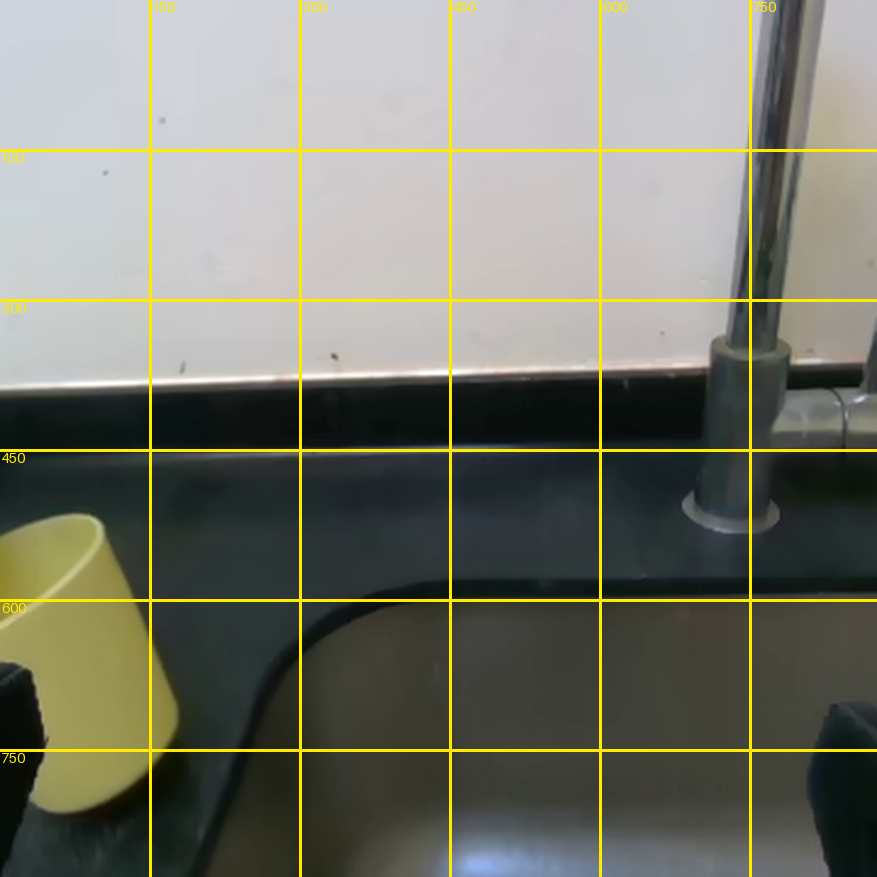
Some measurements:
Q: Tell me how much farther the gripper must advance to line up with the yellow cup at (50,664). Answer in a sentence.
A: The approach depth from the fingertips to the yellow cup at (50,664) is about 109 mm.
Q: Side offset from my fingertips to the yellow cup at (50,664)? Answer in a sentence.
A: Measured left/right from the fingertips, the yellow cup at (50,664) sits 116 mm left.
